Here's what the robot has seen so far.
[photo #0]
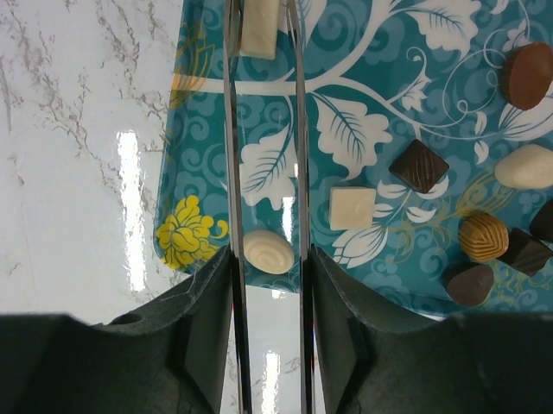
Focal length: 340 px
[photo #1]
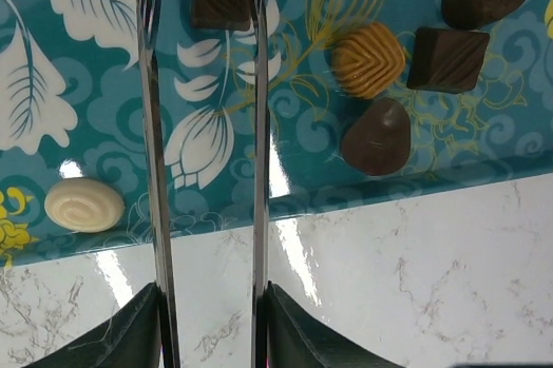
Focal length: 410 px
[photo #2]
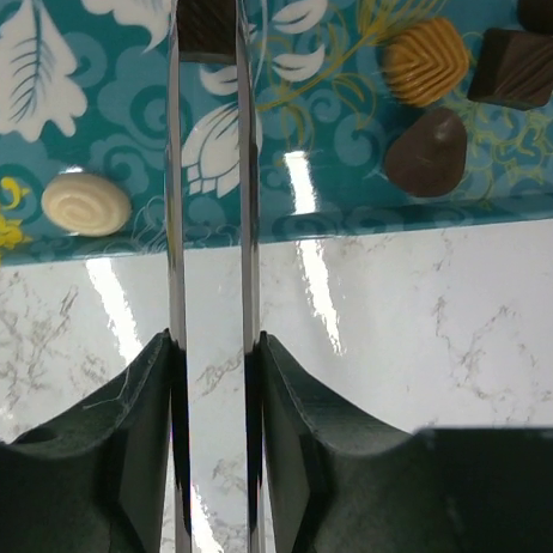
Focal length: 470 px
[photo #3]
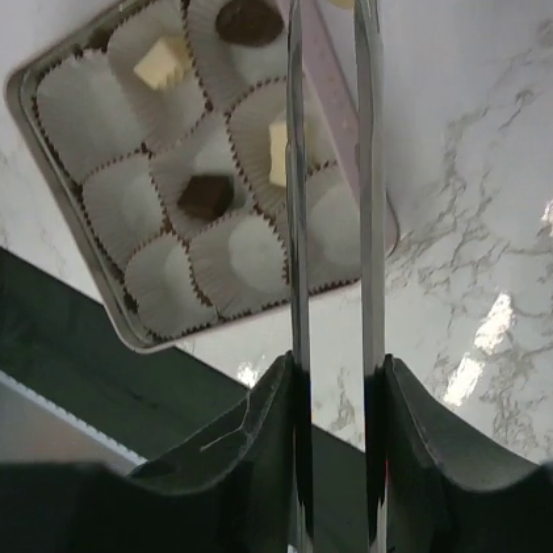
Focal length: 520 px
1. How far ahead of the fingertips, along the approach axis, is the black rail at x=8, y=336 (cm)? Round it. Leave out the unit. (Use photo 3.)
18
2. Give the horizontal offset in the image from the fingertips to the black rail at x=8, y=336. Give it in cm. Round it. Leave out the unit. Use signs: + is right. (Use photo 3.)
-29
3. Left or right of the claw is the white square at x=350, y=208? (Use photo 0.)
right
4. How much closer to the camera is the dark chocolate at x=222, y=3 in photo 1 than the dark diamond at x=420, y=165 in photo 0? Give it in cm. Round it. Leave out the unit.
4
